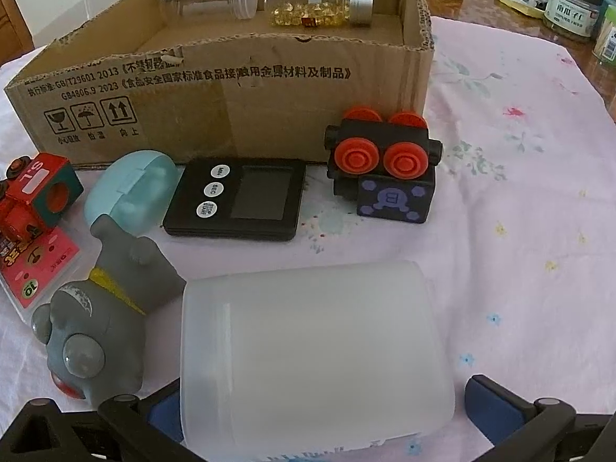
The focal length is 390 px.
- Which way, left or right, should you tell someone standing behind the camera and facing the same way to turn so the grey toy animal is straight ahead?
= left
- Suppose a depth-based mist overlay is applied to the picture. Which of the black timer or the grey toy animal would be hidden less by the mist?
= the grey toy animal
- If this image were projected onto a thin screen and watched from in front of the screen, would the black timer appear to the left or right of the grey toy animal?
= right
